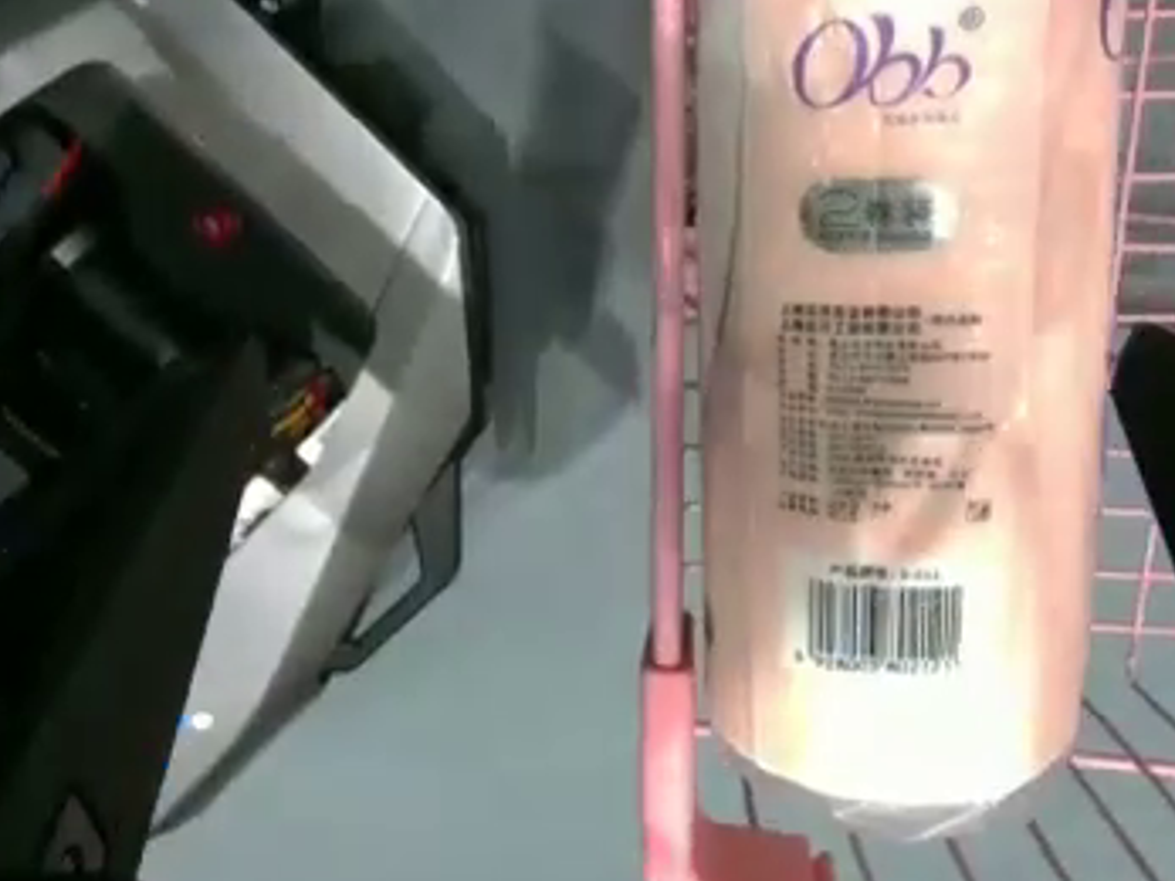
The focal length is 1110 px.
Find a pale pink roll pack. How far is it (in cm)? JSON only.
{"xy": [878, 303], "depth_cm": 19.3}
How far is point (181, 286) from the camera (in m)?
0.759
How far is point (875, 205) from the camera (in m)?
0.189
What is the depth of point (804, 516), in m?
0.209
